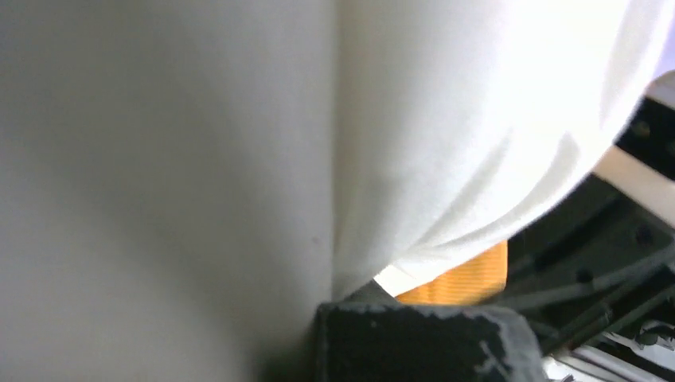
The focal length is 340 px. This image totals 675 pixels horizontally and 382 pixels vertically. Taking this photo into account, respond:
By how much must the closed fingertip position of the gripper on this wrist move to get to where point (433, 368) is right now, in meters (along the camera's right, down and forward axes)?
(0.015, -0.002, -0.119)

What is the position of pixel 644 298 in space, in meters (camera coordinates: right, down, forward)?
(0.158, 0.054, 0.174)

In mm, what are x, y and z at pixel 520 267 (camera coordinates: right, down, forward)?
(95, 38, 175)

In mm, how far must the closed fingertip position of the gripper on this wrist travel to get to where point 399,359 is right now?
119

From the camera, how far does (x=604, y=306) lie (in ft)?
0.573

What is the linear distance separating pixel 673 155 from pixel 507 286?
105 millimetres

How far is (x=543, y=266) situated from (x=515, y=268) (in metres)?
0.013

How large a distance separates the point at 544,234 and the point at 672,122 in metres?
0.080

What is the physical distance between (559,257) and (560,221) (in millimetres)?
20

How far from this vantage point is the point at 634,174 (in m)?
0.177

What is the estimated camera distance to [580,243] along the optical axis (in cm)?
17.3

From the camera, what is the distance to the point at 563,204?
18.4 centimetres

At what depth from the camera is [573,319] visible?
17.9cm

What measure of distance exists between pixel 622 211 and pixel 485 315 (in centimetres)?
19.0

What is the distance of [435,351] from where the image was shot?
31mm

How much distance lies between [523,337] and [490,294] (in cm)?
15.7

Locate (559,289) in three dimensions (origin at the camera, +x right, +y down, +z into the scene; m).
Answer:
(0.108, 0.047, 0.165)

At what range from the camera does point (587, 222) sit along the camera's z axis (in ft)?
0.578

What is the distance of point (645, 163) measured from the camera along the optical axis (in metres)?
0.177

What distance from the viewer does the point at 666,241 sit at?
15.7cm
